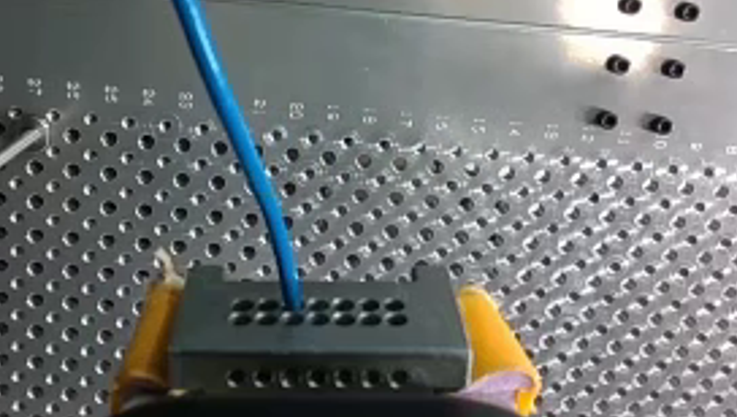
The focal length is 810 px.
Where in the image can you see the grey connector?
(318,331)

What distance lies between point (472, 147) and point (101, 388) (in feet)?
0.855

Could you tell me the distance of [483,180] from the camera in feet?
1.507

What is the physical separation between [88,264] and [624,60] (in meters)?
0.314

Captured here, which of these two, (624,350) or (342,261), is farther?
(624,350)

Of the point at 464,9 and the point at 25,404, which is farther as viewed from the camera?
the point at 25,404

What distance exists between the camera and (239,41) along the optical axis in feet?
1.390

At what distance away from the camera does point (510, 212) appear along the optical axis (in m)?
0.467

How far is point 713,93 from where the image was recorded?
454mm

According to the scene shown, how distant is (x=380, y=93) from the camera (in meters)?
0.439

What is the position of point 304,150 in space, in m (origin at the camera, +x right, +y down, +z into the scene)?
(-0.035, -0.032, 0.445)

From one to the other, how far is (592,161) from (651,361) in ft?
0.436

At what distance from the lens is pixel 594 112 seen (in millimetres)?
452

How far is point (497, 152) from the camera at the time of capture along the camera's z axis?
456mm

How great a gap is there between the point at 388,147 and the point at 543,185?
89mm

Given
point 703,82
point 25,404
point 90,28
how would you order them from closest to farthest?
point 90,28, point 703,82, point 25,404

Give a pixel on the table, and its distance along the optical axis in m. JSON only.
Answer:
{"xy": [678, 293], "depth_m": 0.491}

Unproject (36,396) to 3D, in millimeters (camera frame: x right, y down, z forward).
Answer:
(-200, 114, 482)

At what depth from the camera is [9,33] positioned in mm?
412
